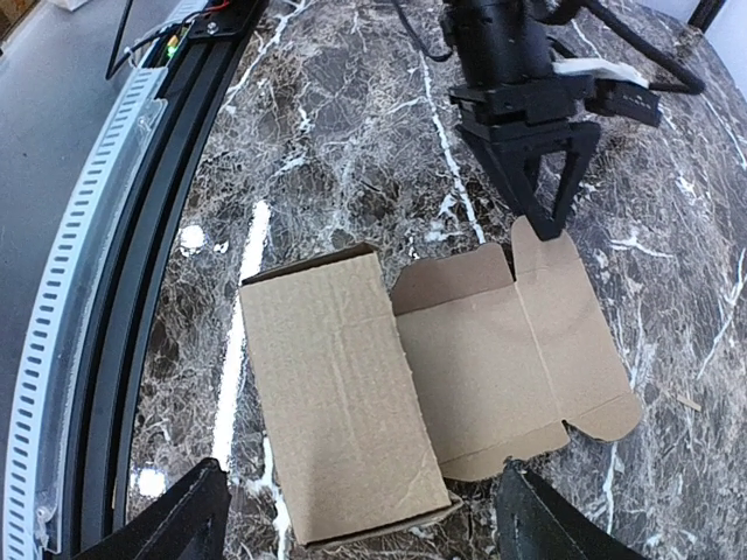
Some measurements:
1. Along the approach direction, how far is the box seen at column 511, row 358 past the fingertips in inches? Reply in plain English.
That'd be 5.5 inches.
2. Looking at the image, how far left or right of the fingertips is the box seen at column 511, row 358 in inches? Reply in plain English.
It comes to 3.8 inches right.
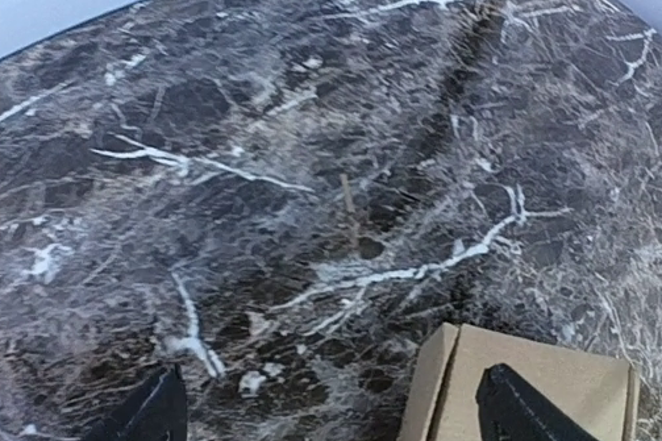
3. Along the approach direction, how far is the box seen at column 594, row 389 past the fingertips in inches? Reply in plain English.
That'd be 2.0 inches.
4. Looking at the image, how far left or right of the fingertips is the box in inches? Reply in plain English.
It comes to 5.1 inches right.
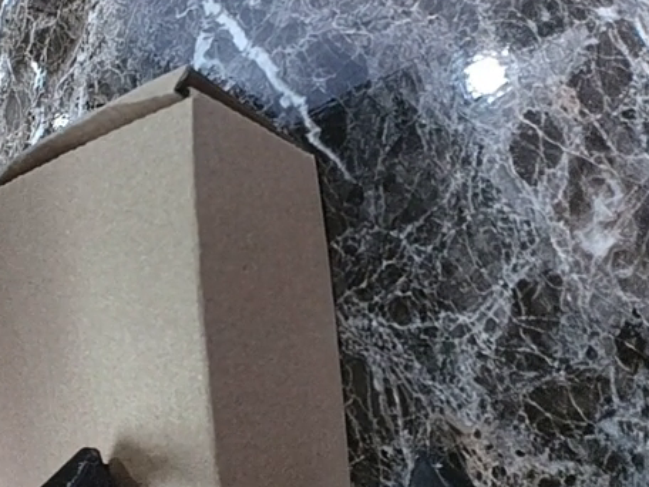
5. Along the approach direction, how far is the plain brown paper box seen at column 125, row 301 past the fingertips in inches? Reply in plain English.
That'd be 0.8 inches.
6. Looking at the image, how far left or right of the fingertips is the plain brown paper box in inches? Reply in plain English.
It comes to 1.1 inches left.
